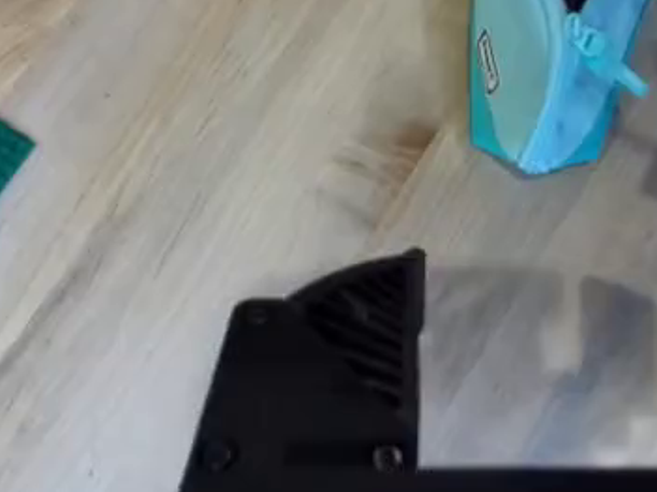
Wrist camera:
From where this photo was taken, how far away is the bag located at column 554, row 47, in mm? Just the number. 309
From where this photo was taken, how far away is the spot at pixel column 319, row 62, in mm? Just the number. 417
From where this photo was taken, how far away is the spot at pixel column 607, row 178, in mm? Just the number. 386
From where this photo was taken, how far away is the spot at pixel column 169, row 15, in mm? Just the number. 433
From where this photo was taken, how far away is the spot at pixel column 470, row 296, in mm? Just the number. 389
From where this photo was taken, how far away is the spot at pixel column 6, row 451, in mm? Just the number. 413
